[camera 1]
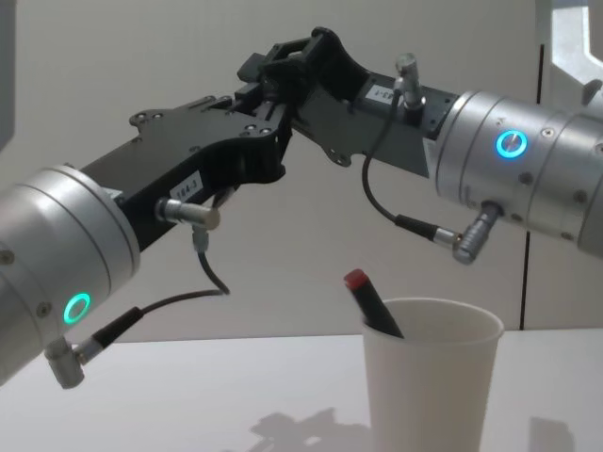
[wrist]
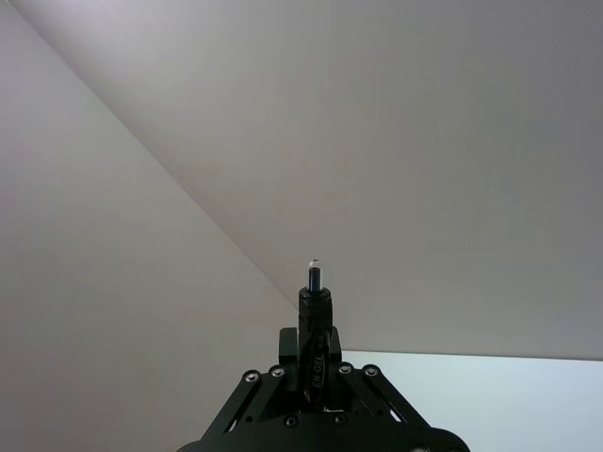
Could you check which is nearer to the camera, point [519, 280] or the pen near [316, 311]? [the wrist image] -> The pen near [316, 311]
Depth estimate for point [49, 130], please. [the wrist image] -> 725 millimetres
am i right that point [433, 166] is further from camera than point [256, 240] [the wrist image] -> No
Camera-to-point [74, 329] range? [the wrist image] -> 670 millimetres
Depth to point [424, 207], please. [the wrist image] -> 412 millimetres
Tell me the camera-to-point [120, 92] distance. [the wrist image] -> 728 millimetres
